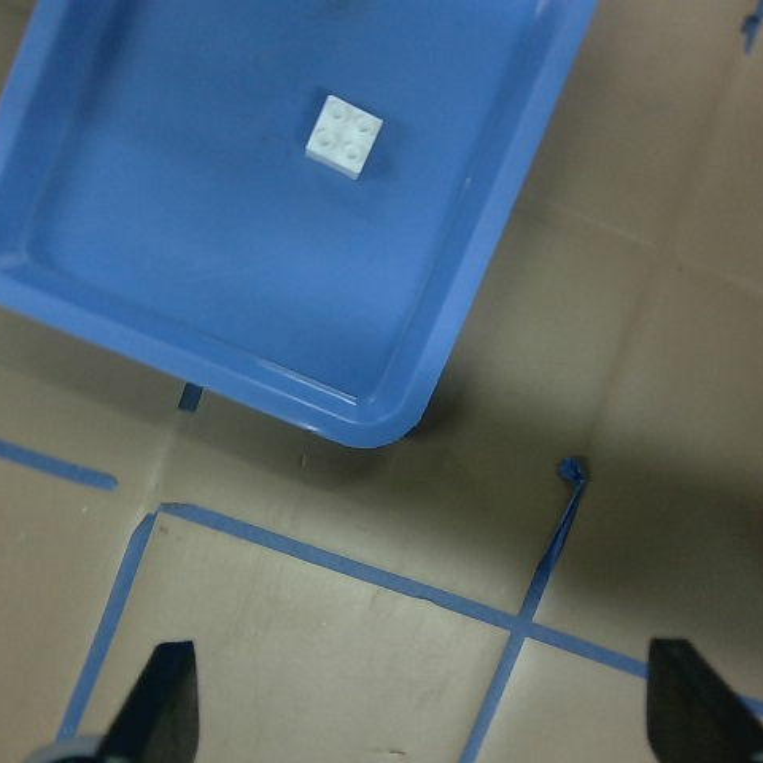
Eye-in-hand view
How far forward is the block located at (344, 134), measured from the fingertips along where the gripper points? Answer in inches. Answer: That'd be 10.2 in.
lateral delta fingertips to the block located at (344, 134)
Answer in inches. Answer: It's 1.1 in to the left.
